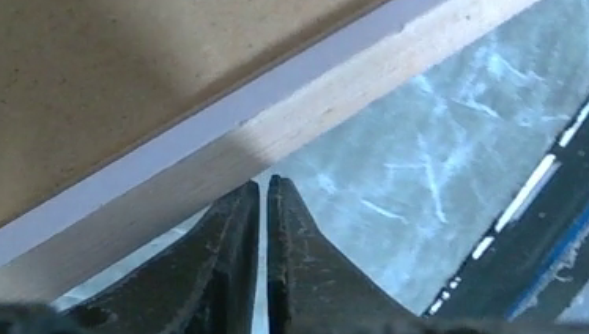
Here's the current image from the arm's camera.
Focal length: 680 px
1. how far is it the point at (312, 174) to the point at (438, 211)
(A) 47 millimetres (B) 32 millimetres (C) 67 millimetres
C
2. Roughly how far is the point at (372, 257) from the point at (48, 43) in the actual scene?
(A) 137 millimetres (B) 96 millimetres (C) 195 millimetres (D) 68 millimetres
A
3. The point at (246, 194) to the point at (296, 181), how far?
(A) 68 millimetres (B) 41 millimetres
B
